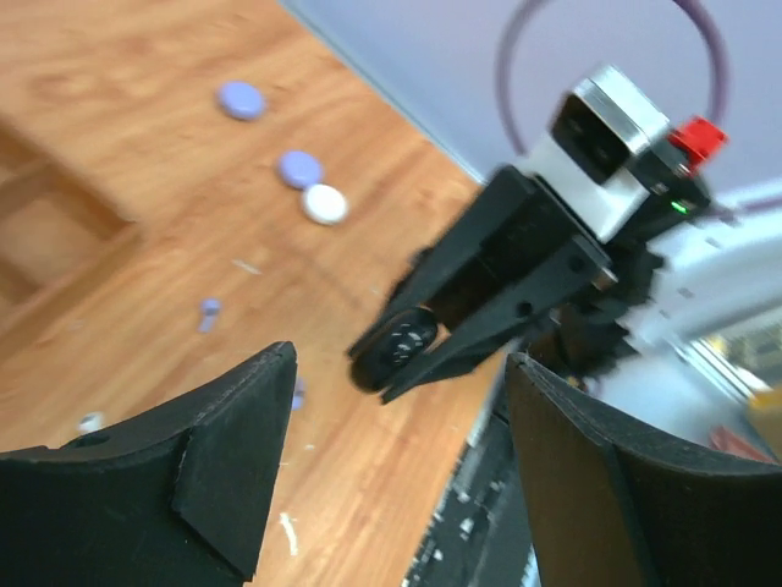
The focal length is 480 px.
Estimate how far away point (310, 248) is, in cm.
52.8
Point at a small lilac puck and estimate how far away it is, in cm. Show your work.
Location: (299, 168)
Edges: (279, 169), (321, 169)
Apparent span = 321 − 279 = 42 px
Actual span ≈ 5.0 cm
Depth = focal length × actual span ÷ apparent span = 480 × 5.0 ÷ 42 = 57.1 cm
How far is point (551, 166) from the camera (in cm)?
24.2
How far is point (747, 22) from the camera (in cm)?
55.0
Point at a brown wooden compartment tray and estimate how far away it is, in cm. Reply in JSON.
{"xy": [66, 237], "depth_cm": 40.2}
